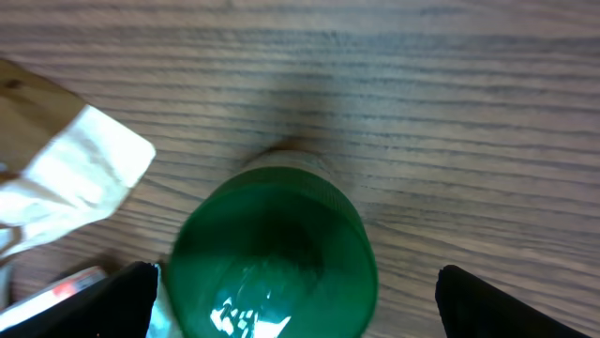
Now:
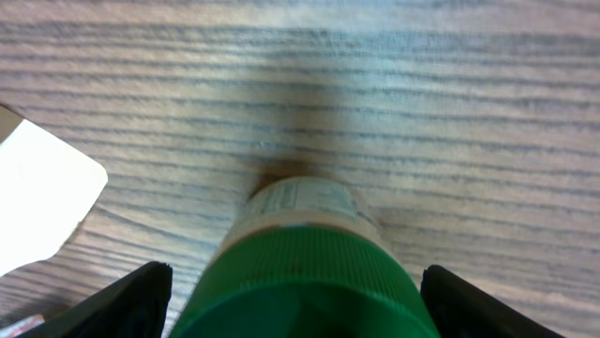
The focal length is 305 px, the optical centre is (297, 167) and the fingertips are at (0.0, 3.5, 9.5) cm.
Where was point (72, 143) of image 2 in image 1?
[126, 123]
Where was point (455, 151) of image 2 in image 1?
[440, 129]
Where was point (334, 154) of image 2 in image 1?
[342, 131]
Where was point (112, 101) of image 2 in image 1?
[161, 90]
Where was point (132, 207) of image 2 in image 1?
[174, 177]
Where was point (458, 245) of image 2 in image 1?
[446, 208]
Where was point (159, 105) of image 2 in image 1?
[200, 92]
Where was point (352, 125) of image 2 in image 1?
[356, 108]
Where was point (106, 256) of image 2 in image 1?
[150, 220]
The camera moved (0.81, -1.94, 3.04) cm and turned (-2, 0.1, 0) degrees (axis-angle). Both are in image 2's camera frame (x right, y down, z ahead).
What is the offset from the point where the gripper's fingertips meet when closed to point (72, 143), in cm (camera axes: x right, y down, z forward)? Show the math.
In image 1: (126, 123)
Lens distortion: small
With the camera's turn undone = (126, 123) rotated by (2, -0.1, 0) degrees = (124, 112)
Shift in x = 124 - 72 = 52 px
Pixels from centre = 124 - 297 = -173 px
Depth = (focal length · move right - pixels from centre · move ahead) / shift = (305 · 0.81 - (-173) · 3.04) / 52 = (247.05 - (-525.92)) / 52 = 772.97 / 52 = 14.9 cm
Right of the camera = (x - centre x) · depth / focal length = (72 - 297) · 14.9 / 305 = -11.0 cm
Down from the camera = (y - centre y) · depth / focal length = (143 - 167) · 14.9 / 305 = -1.2 cm
Offset = (right, down, depth) - fingertips = (-11.0, -1.2, 14.9) - (0.0, 3.5, 9.5) = (-11.0, -4.7, 5.4) cm
Between the fingers? no
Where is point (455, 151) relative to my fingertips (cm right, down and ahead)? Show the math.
In image 1: (440, 129)
Lens distortion: small
With the camera's turn undone = (440, 129) rotated by (2, -0.1, 0) degrees = (440, 118)
Shift in y = 118 - 151 = -33 px
Pixels from centre = 118 - 167 = -49 px
Depth = (focal length · move down - pixels from centre · move ahead) / shift = (305 · (-1.94) - (-49) · 3.04) / (-33) = (-591.7 - (-148.96)) / (-33) = -442.74 / (-33) = 13.4 cm
Right of the camera = (x - centre x) · depth / focal length = (455 - 297) · 13.4 / 305 = 6.9 cm
Down from the camera = (y - centre y) · depth / focal length = (151 - 167) · 13.4 / 305 = -0.7 cm
Offset = (right, down, depth) - fingertips = (6.9, -0.7, 13.4) - (0.0, 3.5, 9.5) = (6.9, -4.2, 3.9) cm
Between the fingers? no
